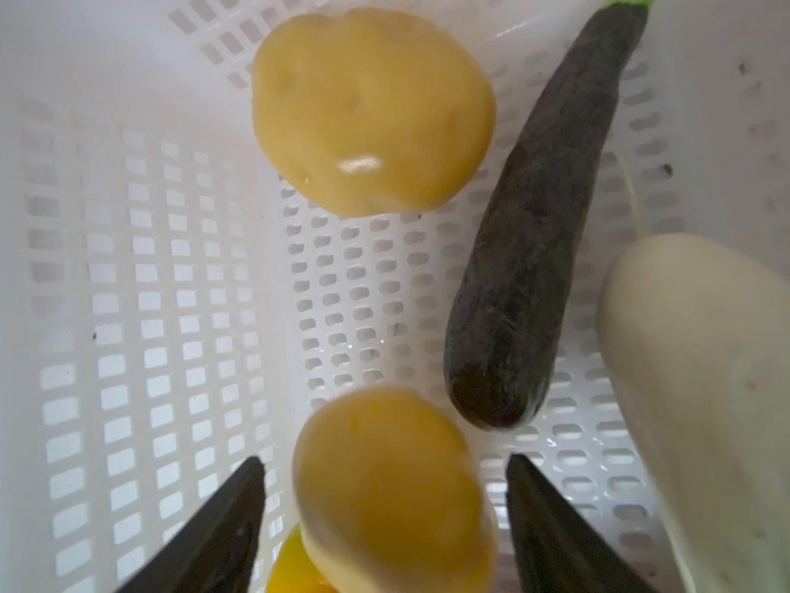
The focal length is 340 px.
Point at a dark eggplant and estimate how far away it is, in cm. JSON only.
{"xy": [516, 284], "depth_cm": 10.8}
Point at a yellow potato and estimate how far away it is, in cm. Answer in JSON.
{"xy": [375, 98], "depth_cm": 10.8}
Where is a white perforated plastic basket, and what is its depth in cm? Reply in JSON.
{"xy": [168, 307], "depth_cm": 12.9}
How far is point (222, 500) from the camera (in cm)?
7.3
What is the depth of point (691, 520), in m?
0.09
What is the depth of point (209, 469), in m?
0.13
